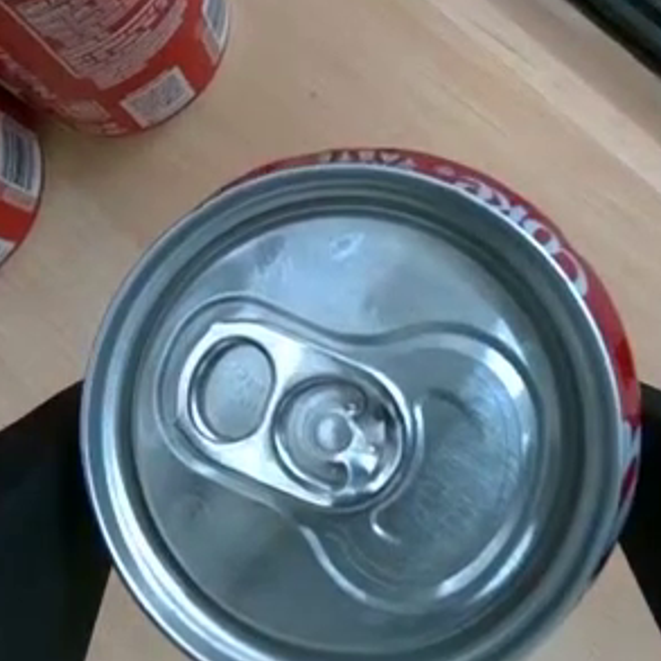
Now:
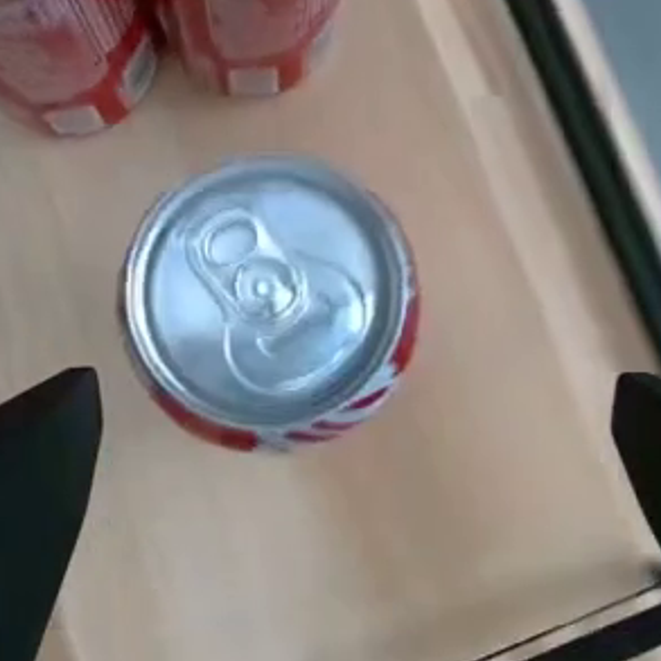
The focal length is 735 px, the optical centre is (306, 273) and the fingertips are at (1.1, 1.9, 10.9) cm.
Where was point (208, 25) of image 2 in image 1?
[53, 57]
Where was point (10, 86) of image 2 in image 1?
out of view
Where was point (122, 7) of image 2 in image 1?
out of view
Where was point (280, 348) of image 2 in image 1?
[410, 521]
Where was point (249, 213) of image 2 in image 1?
[236, 320]
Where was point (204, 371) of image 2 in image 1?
[296, 610]
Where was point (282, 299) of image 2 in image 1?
[370, 442]
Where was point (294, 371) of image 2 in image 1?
[459, 545]
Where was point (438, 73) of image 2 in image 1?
out of view
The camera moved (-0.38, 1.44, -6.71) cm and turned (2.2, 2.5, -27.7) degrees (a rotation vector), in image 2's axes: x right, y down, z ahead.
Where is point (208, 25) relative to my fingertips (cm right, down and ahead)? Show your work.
Match in image 1: (53, 57)
Lens distortion: small
Without the rotation = (53, 57) rotated by (-2.2, -2.5, 27.7) degrees = (145, -16)
Parallax in x = 145 - 208 = -63 px
Pixels from centre = 145 - 306 = -161 px
Depth = (focal length · move right - pixels from centre · move ahead) / parallax = (735 · (-0.38) - (-161) · (-6.71)) / (-63) = (-279.3 - 1080.31) / (-63) = -1359.61 / (-63) = 21.6 cm
Right of the camera = (x - centre x) · depth / focal length = (208 - 306) · 21.6 / 735 = -2.9 cm
Down from the camera = (y - centre y) · depth / focal length = (25 - 273) · 21.6 / 735 = -7.3 cm
From the fingertips = (right, down, depth) - fingertips = (-2.9, -7.3, 21.6) - (1.1, 1.9, 10.9) = (-4.0, -9.2, 10.7) cm
Between the fingers? no
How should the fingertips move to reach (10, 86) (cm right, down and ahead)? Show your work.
Match in image 1: out of view, so can't triangulate
Depth ≈ 21.7 cm
Right of the camera = (x - centre x) · depth / focal length = (10 - 306) · 21.7 / 735 = -8.7 cm
Down from the camera = (y - centre y) · depth / focal length = (86 - 273) · 21.7 / 735 = -5.5 cm
From the fingertips = (right, down, depth) - fingertips = (-8.7, -5.5, 21.7) - (1.1, 1.9, 10.9) = (-9.8, -7.4, 10.8) cm
Between the fingers? no
